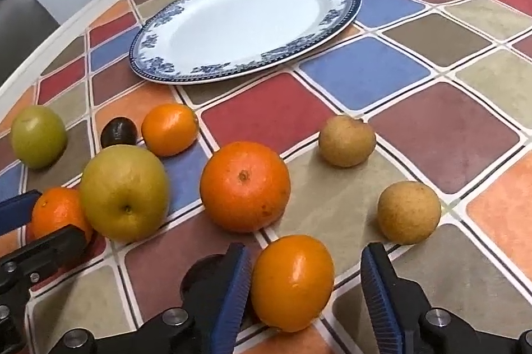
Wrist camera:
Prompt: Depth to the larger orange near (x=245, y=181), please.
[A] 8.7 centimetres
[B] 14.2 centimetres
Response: [B] 14.2 centimetres

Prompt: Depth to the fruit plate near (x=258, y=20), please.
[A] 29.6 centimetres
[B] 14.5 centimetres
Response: [A] 29.6 centimetres

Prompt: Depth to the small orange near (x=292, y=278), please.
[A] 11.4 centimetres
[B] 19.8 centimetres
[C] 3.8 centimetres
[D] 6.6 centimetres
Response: [A] 11.4 centimetres

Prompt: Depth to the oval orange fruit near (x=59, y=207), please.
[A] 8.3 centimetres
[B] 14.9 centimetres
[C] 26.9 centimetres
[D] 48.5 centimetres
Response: [B] 14.9 centimetres

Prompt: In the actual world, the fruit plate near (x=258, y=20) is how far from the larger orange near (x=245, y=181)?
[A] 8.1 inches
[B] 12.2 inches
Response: [A] 8.1 inches

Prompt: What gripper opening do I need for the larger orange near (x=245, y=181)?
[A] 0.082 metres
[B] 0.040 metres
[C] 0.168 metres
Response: [B] 0.040 metres

